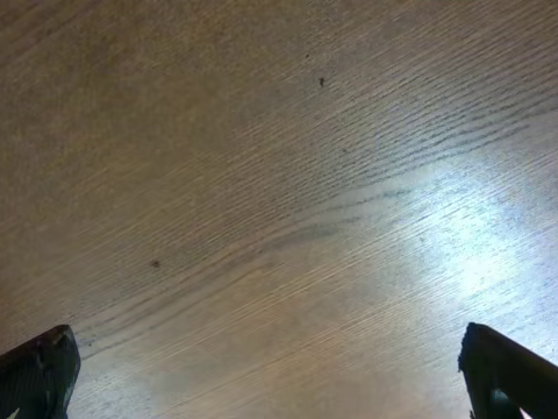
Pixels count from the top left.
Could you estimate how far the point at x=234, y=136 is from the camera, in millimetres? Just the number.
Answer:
207
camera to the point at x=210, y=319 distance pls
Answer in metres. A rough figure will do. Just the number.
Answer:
0.25
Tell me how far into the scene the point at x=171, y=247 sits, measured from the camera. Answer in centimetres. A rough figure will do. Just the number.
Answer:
23
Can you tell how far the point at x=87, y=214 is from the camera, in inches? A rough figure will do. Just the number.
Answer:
8
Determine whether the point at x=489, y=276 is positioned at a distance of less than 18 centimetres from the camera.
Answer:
Nope
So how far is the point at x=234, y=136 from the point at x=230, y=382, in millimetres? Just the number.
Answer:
183
